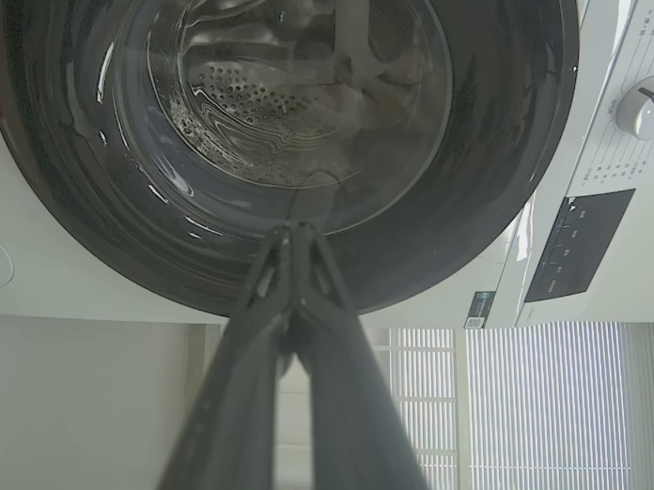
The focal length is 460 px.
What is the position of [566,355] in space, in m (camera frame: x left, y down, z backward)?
(-0.982, 0.454, -1.990)

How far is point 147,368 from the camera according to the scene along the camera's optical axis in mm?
1381

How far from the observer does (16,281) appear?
570mm

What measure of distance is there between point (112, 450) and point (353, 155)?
1.069 meters

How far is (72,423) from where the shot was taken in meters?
0.975

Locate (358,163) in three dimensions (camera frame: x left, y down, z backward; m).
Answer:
(-0.032, -0.087, -0.493)

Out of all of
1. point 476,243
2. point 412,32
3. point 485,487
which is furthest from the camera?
point 485,487

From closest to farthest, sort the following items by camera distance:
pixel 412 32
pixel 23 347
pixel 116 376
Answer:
pixel 412 32
pixel 23 347
pixel 116 376

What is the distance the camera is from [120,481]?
121.5cm

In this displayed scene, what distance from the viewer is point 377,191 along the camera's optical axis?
49.3 cm

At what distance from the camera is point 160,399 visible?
148.7cm

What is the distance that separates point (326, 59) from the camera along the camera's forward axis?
442mm

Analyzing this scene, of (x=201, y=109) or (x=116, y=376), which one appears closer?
(x=201, y=109)

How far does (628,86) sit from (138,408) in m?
1.357

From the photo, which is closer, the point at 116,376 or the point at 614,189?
the point at 614,189

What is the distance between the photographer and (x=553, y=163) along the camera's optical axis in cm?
46.7

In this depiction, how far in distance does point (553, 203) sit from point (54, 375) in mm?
928

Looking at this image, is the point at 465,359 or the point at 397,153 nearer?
the point at 397,153

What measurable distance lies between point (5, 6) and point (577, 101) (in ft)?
1.636

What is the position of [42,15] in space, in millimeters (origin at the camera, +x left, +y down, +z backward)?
(230, -185, -345)

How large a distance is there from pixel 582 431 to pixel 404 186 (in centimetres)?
199.4

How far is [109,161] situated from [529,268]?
0.476 meters

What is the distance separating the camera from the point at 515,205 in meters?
0.452
